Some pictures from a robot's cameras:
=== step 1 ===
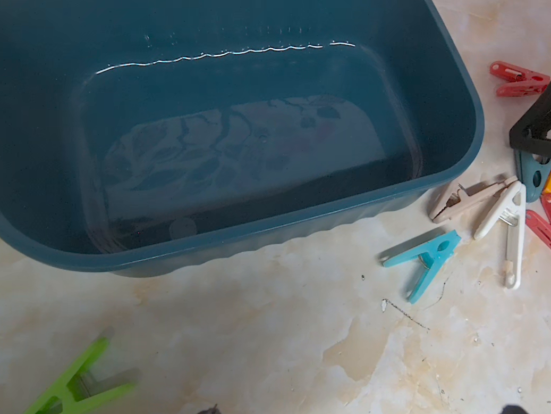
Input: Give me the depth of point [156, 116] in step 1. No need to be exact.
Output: I'd estimate 26 cm.
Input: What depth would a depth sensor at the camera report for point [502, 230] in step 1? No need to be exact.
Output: 24 cm, roughly.
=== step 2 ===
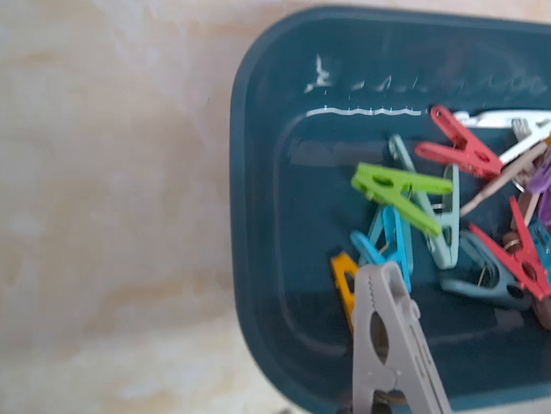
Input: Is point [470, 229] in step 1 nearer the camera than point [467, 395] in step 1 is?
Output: no
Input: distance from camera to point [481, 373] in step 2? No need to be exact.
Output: That's 14 cm.
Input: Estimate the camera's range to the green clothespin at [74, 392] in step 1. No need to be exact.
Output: Its depth is about 19 cm.
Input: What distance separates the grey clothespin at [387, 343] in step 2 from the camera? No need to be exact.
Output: The camera is 8 cm from the grey clothespin at [387, 343] in step 2.
